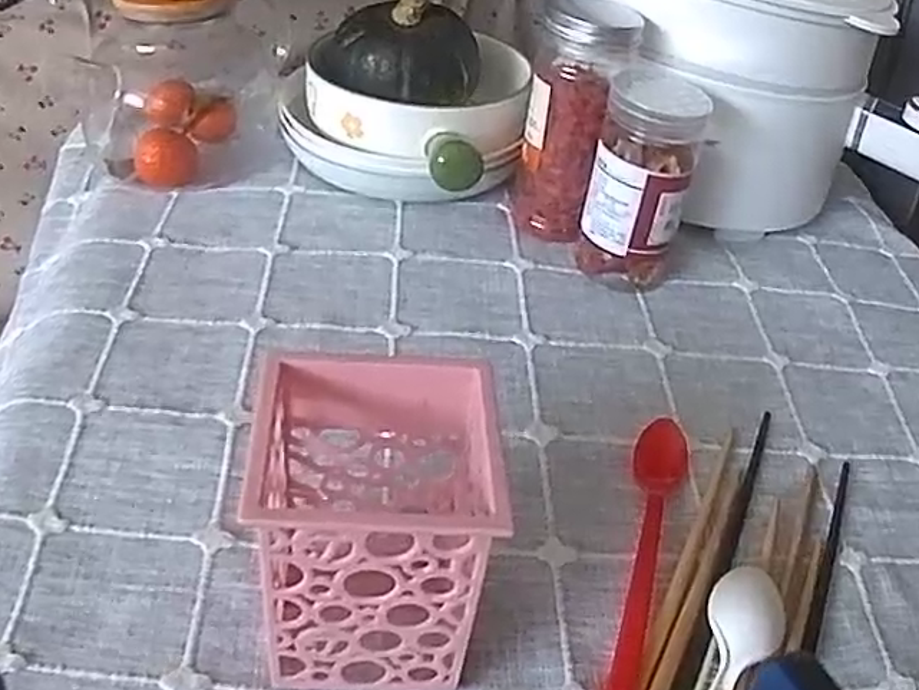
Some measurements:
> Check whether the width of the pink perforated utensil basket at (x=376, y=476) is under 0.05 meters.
no
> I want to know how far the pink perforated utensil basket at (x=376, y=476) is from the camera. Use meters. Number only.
0.328
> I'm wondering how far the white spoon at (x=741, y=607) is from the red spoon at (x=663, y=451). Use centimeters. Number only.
10.3
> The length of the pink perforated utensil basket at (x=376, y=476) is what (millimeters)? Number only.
116
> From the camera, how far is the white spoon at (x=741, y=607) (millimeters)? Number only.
316
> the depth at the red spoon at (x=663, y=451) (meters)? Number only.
0.402
